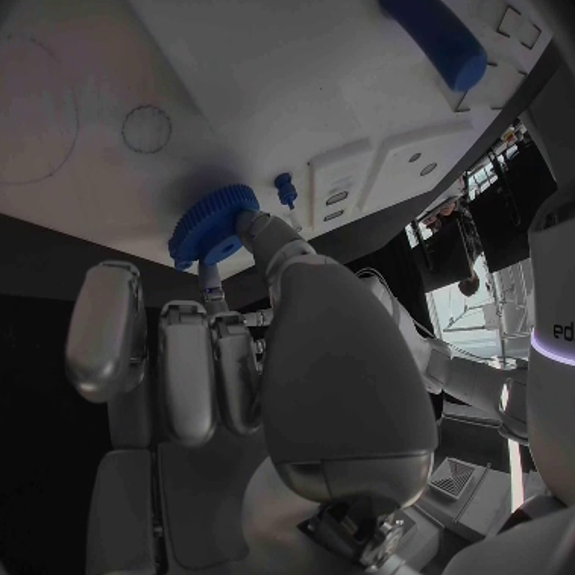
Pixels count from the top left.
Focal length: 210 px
### Can you tell how far the spot at column 102, row 161 is from the camera in cm? No need to be exact. Write numbers in words.
Six centimetres.

### Please tell me the depth of the spot at column 304, row 153 as seen from the camera. (in cm) No need to be exact. Write numbers in words.
Thirteen centimetres.

### Which one is more in the foreground, the spot at column 440, row 272 or the spot at column 298, row 204?
The spot at column 298, row 204.

### Which is nearest the camera out of the spot at column 364, row 187 and the spot at column 413, row 307?
The spot at column 364, row 187.

### What is the distance between the camera and the spot at column 219, row 105 in cm? No need to be exact. Write numbers in words.
Seven centimetres.

### Estimate the distance that separates the spot at column 364, row 187 and the spot at column 219, row 105. (in cm) No need to be exact. Write numbers in words.
Eighteen centimetres.

